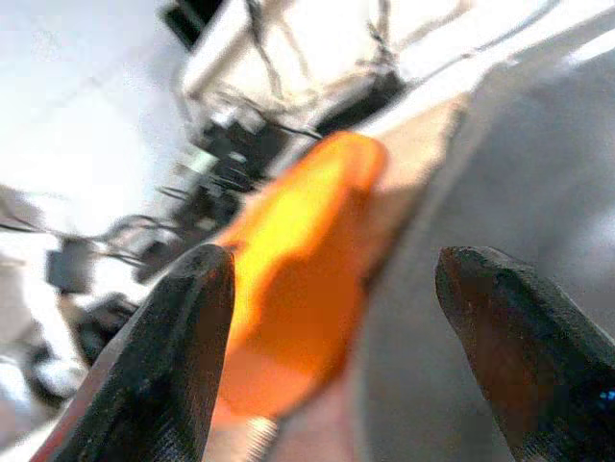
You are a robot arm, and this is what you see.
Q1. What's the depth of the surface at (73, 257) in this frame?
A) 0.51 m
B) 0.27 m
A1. B

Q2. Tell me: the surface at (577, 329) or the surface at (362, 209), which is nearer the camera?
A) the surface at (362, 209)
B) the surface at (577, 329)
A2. B

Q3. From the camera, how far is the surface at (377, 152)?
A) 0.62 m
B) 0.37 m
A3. B

